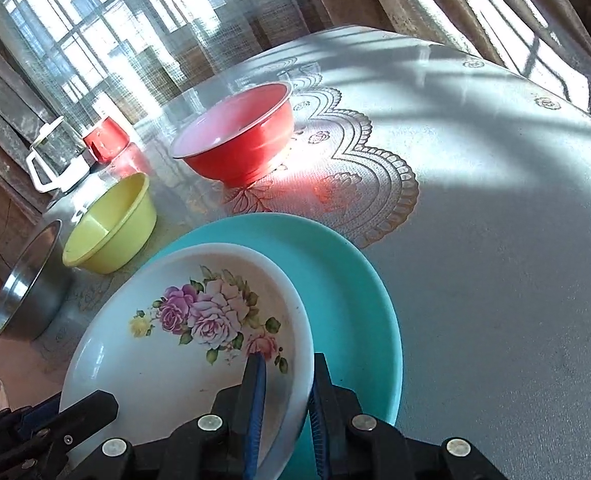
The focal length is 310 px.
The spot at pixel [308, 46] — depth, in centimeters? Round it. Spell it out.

fifty-nine centimetres

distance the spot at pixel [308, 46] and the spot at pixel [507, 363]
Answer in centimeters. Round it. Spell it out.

sixty-eight centimetres

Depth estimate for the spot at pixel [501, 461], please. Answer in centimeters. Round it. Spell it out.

seven centimetres

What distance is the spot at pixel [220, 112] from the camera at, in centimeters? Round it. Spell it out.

twenty-nine centimetres

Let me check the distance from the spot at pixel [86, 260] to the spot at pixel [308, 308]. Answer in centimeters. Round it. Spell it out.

twenty centimetres

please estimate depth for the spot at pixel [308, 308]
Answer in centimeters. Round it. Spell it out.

fifteen centimetres

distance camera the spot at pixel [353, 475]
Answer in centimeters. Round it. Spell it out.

six centimetres

